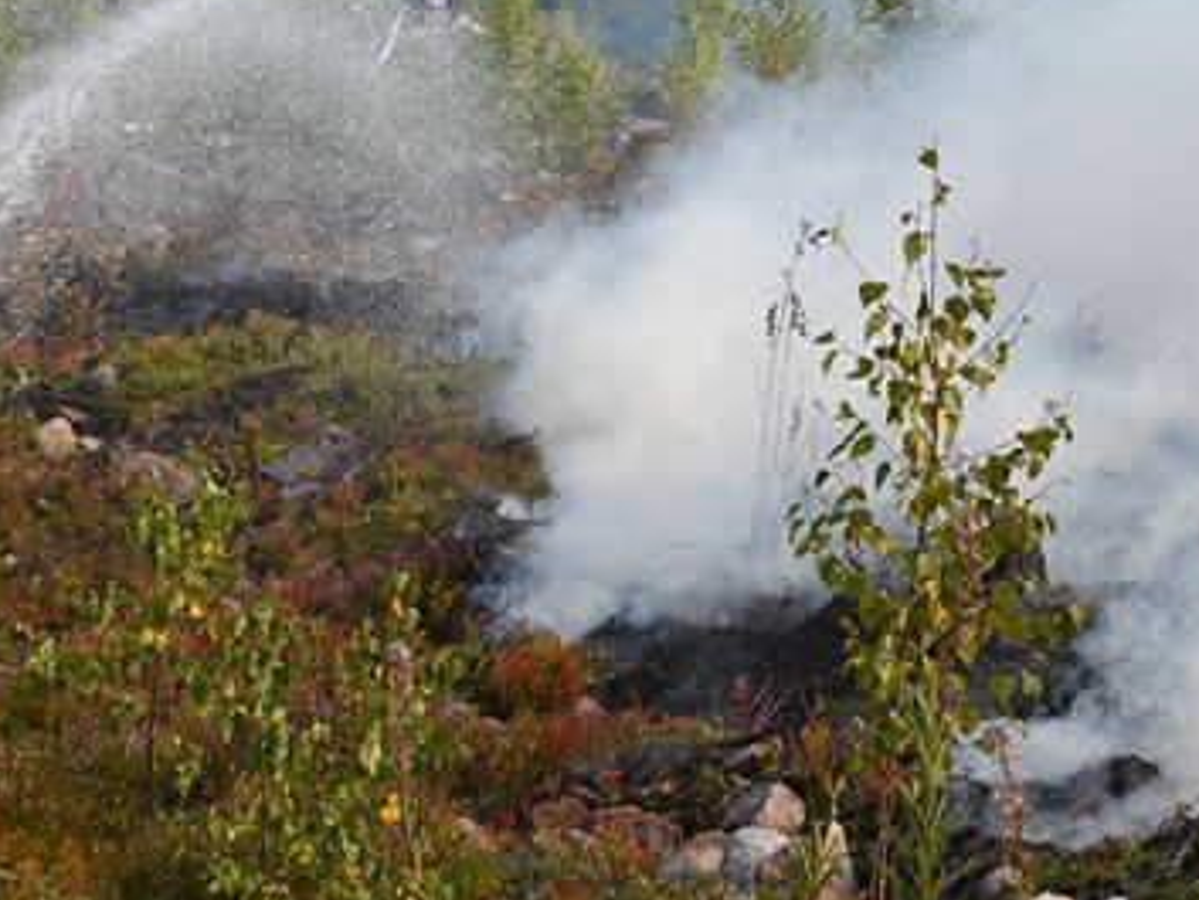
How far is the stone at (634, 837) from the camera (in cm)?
645.7
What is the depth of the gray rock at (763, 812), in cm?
651.2
